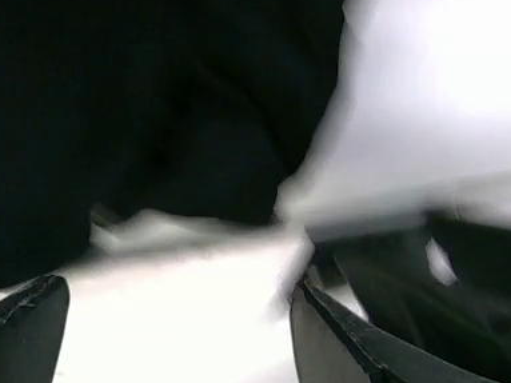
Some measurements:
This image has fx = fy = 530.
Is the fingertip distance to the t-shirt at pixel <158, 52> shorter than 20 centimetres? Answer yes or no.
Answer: Yes.
